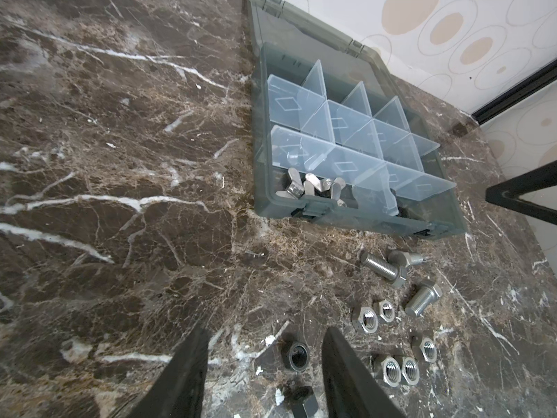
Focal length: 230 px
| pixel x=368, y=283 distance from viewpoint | 28.2 centimetres |
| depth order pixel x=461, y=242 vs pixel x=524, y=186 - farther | pixel x=461, y=242 |
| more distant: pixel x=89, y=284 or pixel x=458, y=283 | pixel x=458, y=283 |
